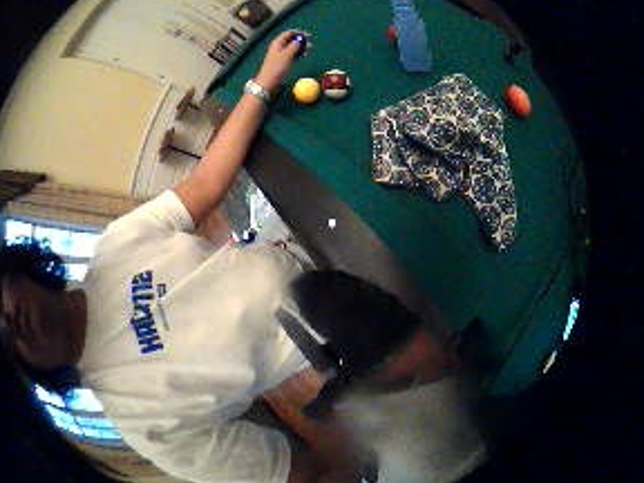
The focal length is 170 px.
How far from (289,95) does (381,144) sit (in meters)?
0.292

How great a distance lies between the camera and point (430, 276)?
7.66 inches

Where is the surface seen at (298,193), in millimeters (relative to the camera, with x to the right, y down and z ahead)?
(-39, -82, 284)

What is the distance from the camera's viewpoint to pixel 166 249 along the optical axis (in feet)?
0.715

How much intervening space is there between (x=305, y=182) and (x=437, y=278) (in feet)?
0.781

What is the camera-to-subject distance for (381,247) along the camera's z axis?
22.5 cm

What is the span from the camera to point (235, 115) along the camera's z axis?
266 millimetres

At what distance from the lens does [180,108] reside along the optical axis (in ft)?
4.081

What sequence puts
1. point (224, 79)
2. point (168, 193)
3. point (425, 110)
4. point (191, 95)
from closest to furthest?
point (425, 110) < point (168, 193) < point (224, 79) < point (191, 95)

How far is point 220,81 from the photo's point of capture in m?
0.484

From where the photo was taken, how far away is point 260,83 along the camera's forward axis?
23.7 centimetres

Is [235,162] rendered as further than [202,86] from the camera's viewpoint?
No

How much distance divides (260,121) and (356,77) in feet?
0.763

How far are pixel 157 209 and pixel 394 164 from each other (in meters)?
0.424

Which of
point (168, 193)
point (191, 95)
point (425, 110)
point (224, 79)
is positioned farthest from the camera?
point (191, 95)

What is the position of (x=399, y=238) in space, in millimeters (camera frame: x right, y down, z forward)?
(97, -3, 212)

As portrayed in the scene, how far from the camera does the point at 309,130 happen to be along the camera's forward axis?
1.021 ft

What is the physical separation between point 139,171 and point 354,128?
8.928ft

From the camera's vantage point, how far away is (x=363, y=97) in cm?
26.9

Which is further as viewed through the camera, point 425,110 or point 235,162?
point 235,162

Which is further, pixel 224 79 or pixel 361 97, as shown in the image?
pixel 224 79

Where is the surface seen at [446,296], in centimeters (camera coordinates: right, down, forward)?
(15.2, 6.8, 18.5)

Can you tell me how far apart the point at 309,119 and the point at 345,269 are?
0.309 meters
